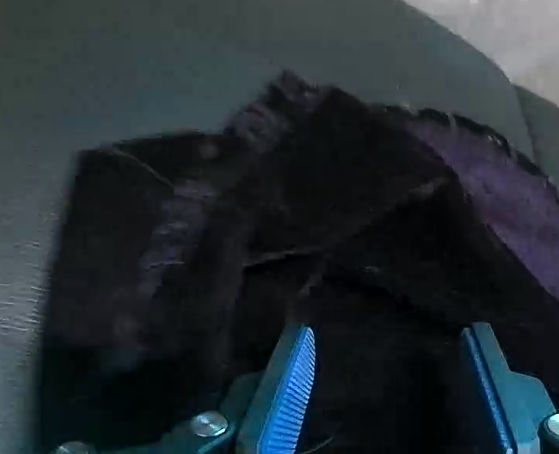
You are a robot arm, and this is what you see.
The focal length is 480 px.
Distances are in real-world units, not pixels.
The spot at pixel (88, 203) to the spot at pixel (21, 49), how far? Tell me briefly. approx 8.3 cm
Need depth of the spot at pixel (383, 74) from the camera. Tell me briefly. Its depth is about 27.0 cm.
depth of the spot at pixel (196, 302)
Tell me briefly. Depth: 13.5 cm.
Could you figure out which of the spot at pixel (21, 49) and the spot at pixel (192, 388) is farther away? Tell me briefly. My answer is the spot at pixel (21, 49).
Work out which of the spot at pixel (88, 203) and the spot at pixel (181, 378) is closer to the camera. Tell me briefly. The spot at pixel (181, 378) is in front.
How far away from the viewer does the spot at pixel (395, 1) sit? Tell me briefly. It's about 33.5 cm away.
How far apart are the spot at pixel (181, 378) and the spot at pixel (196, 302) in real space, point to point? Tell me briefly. 2.3 cm or so.
